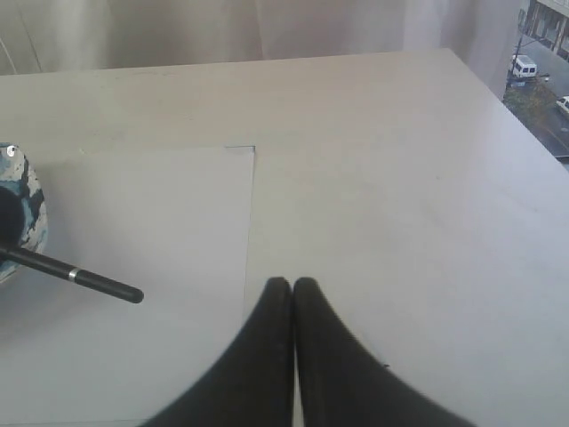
The paper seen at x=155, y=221 is located 11.8 in from the end effector's fingertips.
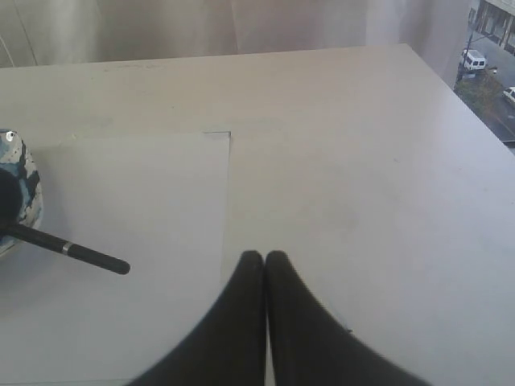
The brush handle is located 10.2 in from the end effector's fingertips.
